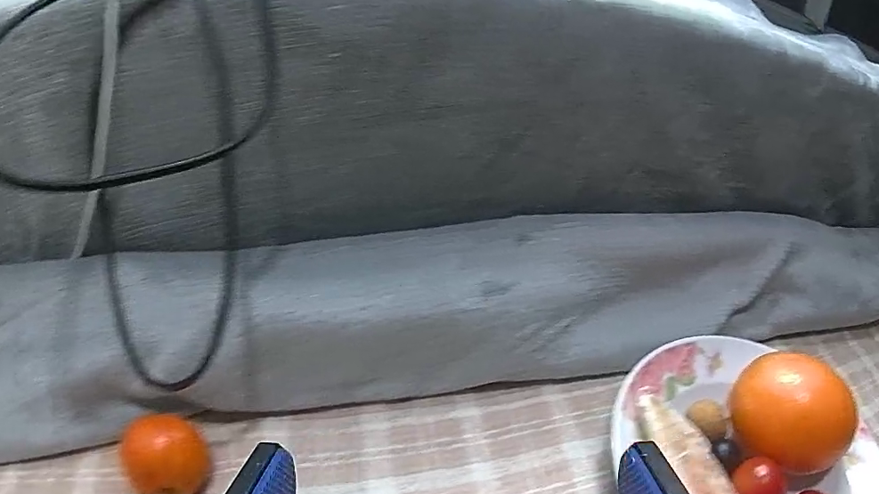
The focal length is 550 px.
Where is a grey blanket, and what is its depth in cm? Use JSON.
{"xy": [0, 363], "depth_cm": 19.6}
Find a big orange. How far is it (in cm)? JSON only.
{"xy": [791, 412], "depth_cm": 22.8}
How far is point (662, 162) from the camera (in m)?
0.29
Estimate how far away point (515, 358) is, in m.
0.28
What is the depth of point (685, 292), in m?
0.32
